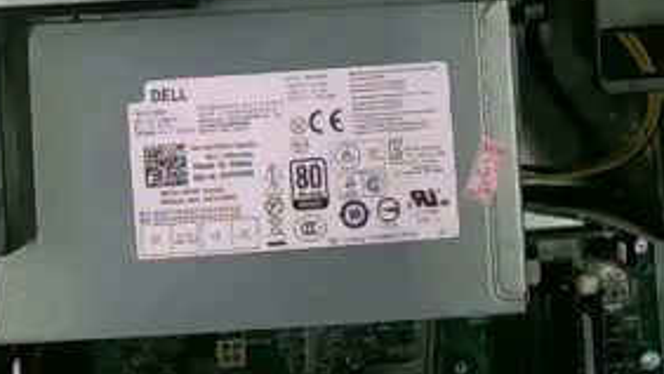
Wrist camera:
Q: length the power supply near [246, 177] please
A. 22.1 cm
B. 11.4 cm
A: B.
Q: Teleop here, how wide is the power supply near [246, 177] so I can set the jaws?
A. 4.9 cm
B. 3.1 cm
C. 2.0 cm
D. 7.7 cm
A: D.
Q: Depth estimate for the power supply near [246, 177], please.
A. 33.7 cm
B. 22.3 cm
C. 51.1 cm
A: B.
